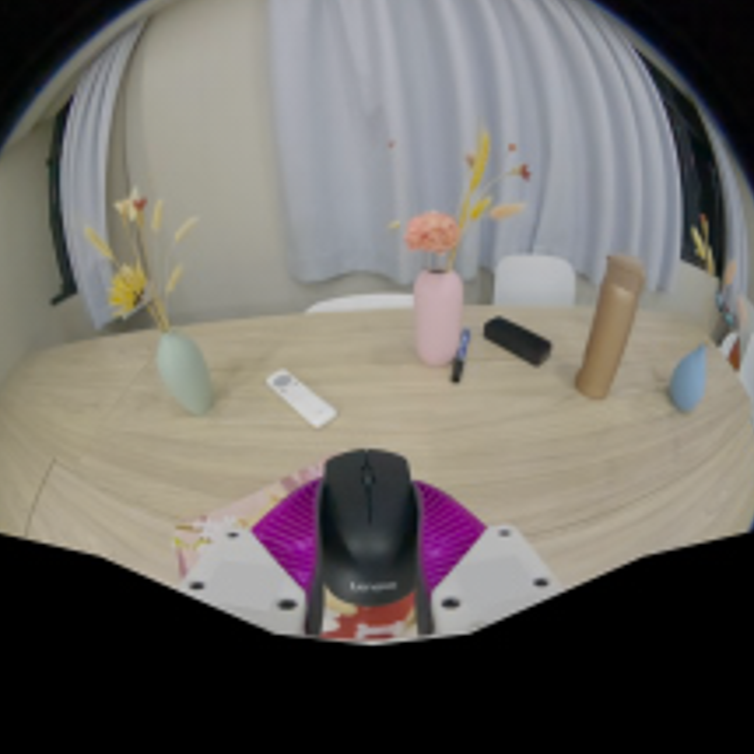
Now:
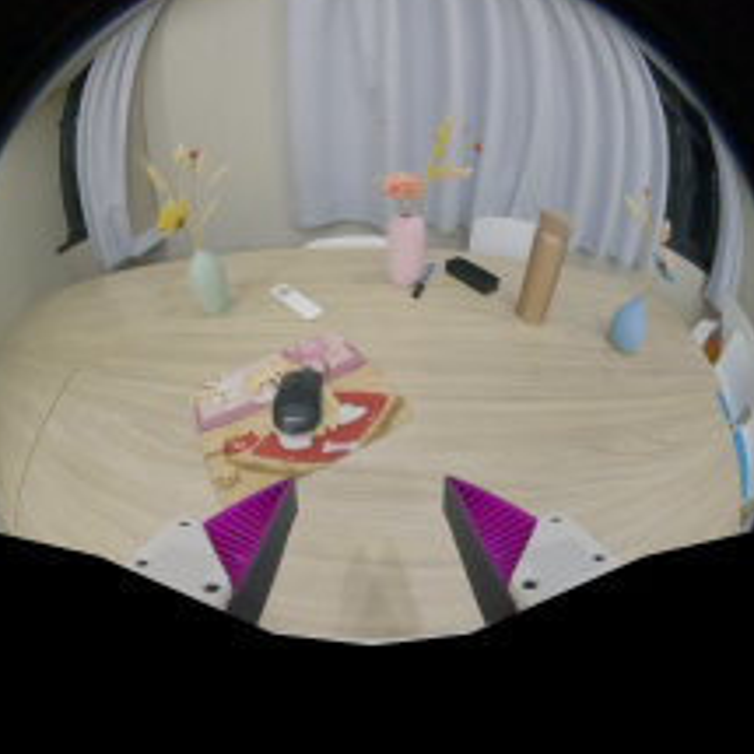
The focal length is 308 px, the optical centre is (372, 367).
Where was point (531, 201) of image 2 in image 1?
[555, 233]
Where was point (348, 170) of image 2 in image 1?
[352, 213]
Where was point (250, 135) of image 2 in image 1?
[239, 177]
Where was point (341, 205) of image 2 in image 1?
[347, 255]
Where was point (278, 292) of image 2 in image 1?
[276, 383]
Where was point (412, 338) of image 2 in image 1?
[460, 448]
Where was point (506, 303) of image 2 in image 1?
[563, 375]
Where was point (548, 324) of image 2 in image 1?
[612, 396]
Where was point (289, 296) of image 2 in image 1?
[289, 389]
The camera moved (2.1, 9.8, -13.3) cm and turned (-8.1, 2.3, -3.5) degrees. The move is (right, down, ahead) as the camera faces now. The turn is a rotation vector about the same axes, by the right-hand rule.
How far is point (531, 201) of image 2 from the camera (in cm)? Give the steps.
Match in image 1: (555, 233)
Lens distortion: too large to triangulate
Estimated depth ≈ 94.9 cm
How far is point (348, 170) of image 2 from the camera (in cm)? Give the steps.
Match in image 1: (352, 213)
Lens distortion: too large to triangulate
Estimated depth ≈ 92.9 cm
